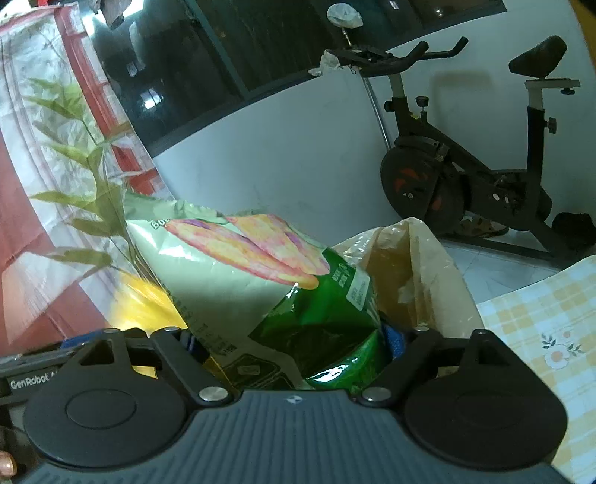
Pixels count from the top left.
Which is nearer in depth, point x=78, y=333 or point x=343, y=212?
point x=78, y=333

From where this photo was taken, how far away is point x=479, y=226 (centimeters)?
approx. 110.9 cm

Between point x=114, y=155 and point x=134, y=51, which is nearer the lens?
point x=114, y=155

Is the camera more than 56 cm away from point x=412, y=164?
yes

What is the direct line distance between point x=114, y=155 and point x=343, y=212 (centimeters)?
approx. 103.2 cm

